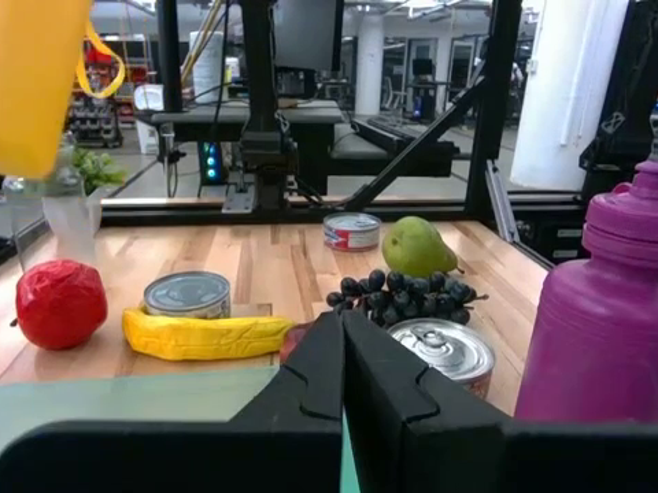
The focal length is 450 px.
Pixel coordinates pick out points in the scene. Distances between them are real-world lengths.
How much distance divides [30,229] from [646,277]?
50.8 cm

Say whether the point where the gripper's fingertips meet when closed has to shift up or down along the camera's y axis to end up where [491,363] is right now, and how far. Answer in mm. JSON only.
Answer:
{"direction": "down", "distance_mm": 68}

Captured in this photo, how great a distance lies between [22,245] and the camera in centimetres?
44.2

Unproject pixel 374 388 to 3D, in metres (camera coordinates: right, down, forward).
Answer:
(0.007, 0.023, 0.072)

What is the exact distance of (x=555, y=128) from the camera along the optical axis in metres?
3.719

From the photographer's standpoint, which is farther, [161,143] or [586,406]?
[161,143]

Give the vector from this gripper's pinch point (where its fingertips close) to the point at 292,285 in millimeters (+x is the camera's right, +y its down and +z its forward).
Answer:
(-48, 27, 425)

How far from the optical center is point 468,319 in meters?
0.442

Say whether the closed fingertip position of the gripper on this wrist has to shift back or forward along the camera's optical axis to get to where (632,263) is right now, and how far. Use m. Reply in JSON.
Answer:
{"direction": "forward", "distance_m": 0.110}

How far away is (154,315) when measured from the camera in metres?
0.406

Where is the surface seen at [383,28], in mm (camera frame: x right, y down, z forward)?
(470, -1926, 3946)

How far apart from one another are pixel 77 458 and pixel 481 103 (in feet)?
2.567

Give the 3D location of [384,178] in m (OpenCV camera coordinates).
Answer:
(0.092, -0.114, 0.759)

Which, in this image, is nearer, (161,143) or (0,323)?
(0,323)

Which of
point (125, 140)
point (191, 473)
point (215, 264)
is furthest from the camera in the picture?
point (125, 140)

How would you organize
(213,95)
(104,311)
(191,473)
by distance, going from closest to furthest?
(191,473)
(104,311)
(213,95)

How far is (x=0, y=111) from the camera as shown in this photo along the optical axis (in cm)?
20.9

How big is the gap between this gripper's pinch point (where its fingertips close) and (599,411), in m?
0.203

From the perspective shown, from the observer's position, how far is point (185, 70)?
1199 millimetres

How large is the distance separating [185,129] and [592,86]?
11.874 ft

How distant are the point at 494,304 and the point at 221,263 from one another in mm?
344

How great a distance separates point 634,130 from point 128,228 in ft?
2.772

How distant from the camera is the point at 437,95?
425.4cm

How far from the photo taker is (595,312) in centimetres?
22.8

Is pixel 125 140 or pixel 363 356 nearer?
pixel 363 356

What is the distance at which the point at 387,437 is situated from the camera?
0.068 metres

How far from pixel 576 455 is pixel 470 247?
0.667 m
